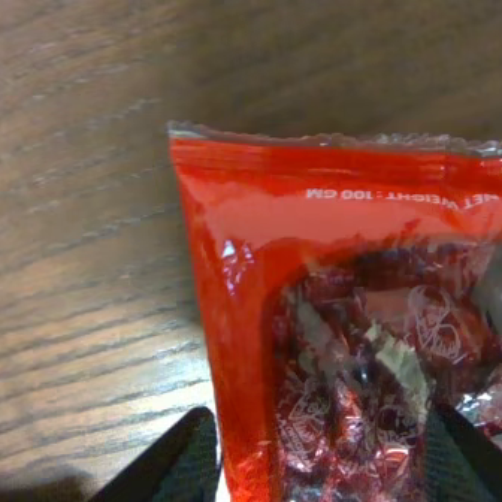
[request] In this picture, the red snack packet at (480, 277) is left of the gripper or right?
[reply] The red snack packet at (480, 277)? right.
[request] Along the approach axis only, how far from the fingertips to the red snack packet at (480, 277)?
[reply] 1.3 cm along the approach axis.
